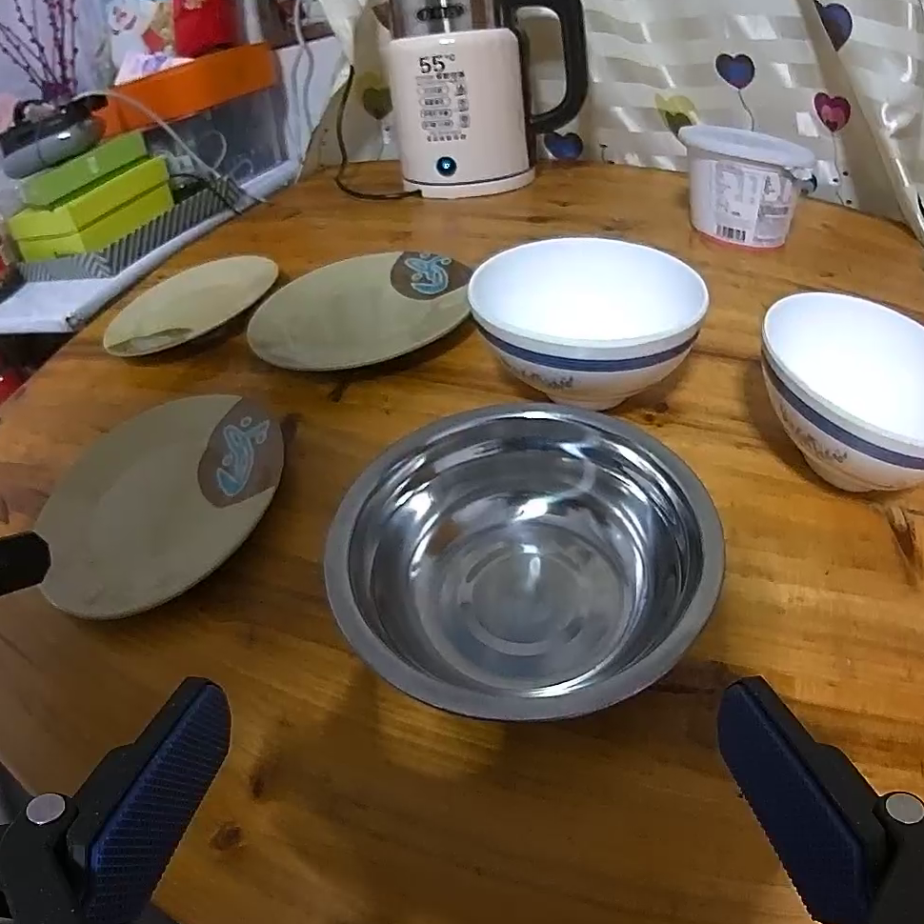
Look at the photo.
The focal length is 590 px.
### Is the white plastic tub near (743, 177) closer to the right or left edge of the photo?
right

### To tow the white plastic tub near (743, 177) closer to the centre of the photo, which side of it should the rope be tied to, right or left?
left

